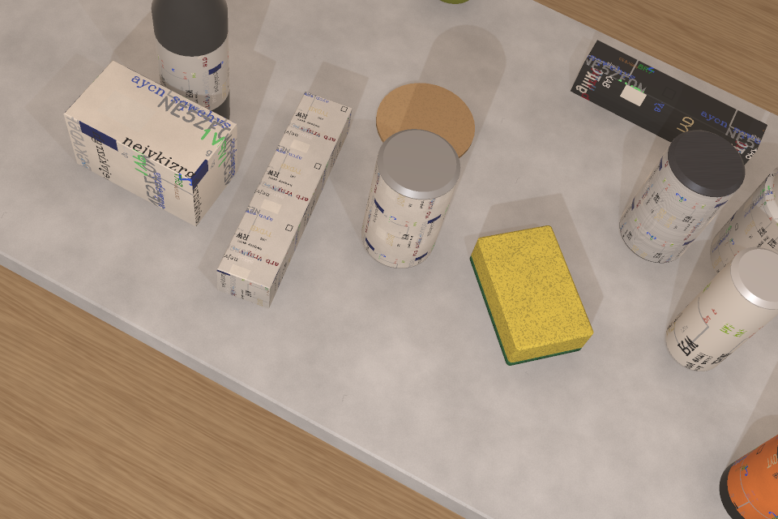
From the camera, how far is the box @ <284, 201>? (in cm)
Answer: 78.7 cm
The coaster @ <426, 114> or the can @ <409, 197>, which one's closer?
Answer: the can
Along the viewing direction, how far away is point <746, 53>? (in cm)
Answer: 213.6 cm
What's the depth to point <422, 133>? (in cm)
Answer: 73.7 cm
